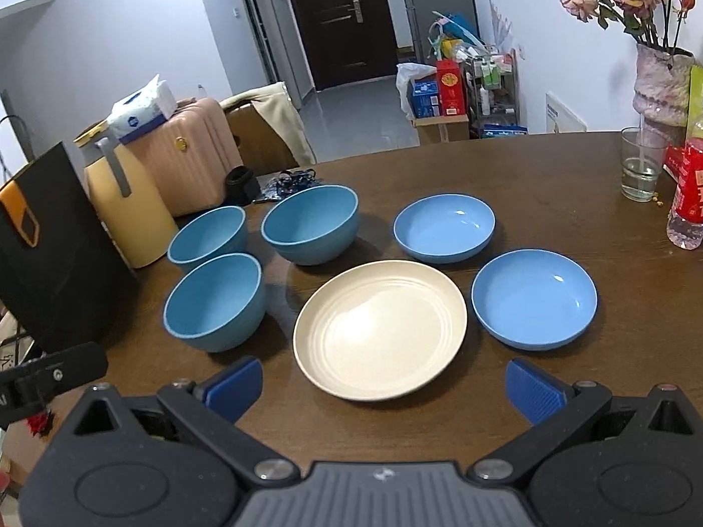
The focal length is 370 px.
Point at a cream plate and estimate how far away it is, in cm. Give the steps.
Position in the image: (380, 329)
Opposite edges: (294, 330), (466, 330)
Span in the image = 466 - 294 = 172 px
Real span ~ 19.6 cm
Distance = focal length * real span / span in the image = 370 * 19.6 / 172 = 42.2 cm
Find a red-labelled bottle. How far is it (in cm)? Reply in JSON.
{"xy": [698, 184], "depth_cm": 34.7}
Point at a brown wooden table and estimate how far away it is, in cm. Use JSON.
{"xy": [636, 387], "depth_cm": 30.5}
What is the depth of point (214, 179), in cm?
72.4
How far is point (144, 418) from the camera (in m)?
0.073
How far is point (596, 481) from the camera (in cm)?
4.7
